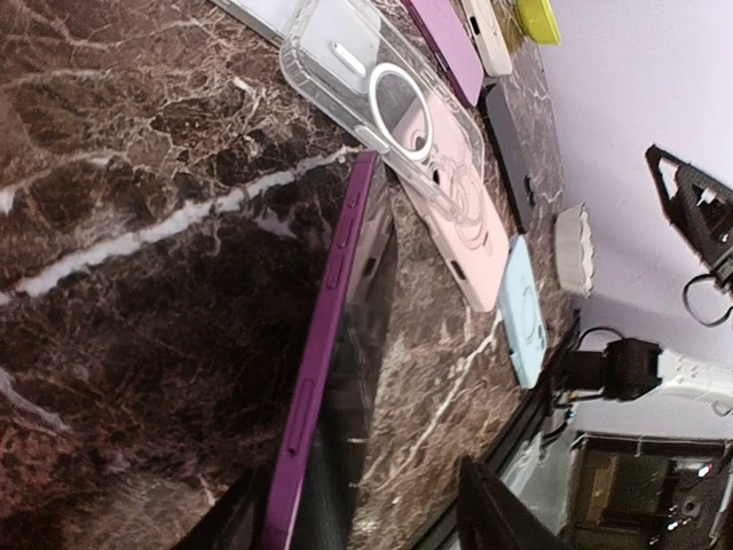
1. Please report the distance between the lens and the purple-edged phone @ 436,20. (in centimeters) Tell me briefly.
That's 24.7 cm.
2. left/right + up/down from the gripper's centerline to the purple-edged phone @ 436,20
(in centimeters) Use a full sentence.
The offset is 5.6 cm to the right and 16.1 cm up.
